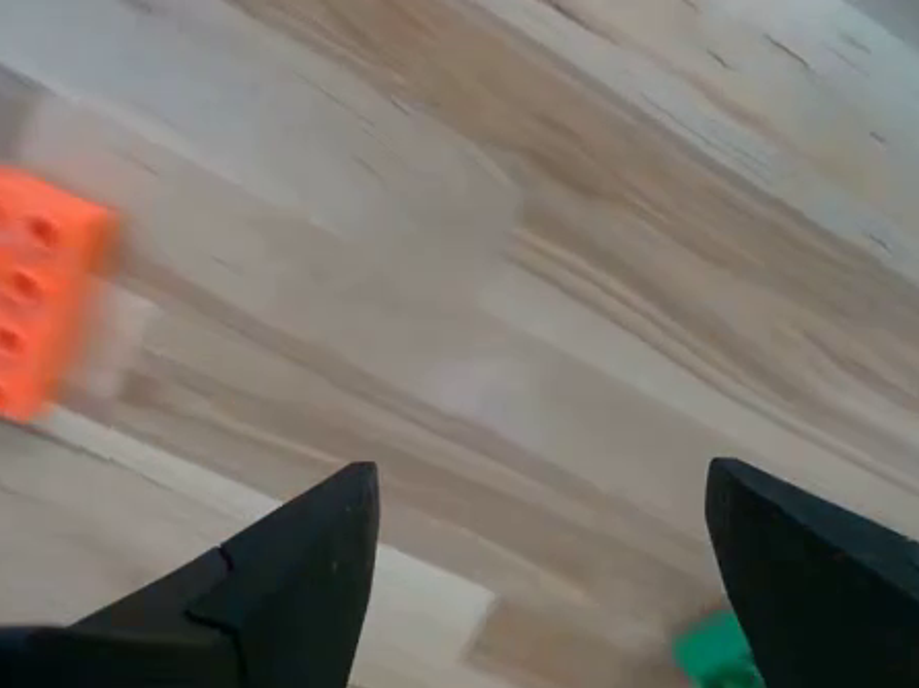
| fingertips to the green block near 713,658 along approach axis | 9.8 centimeters |
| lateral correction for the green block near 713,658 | right 7.3 centimeters |
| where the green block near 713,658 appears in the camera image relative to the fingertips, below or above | below |
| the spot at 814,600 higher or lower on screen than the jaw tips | lower |
